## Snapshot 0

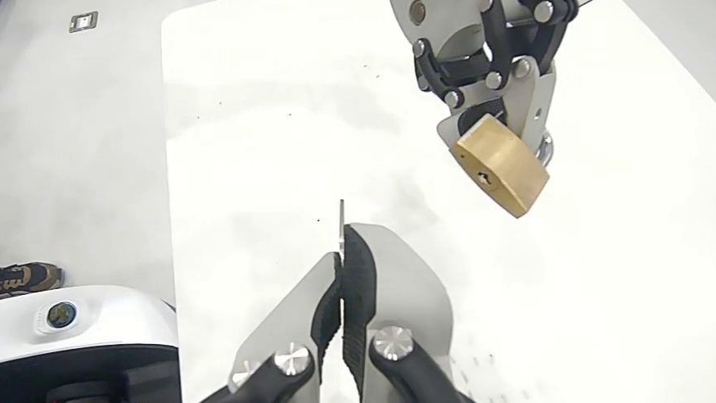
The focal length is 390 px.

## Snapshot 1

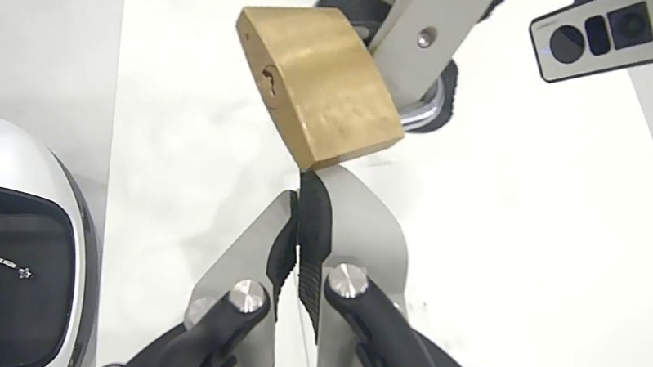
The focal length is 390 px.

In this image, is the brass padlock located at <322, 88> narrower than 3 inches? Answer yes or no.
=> yes
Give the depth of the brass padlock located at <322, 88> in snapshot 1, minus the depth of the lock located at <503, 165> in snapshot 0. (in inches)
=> -2.9
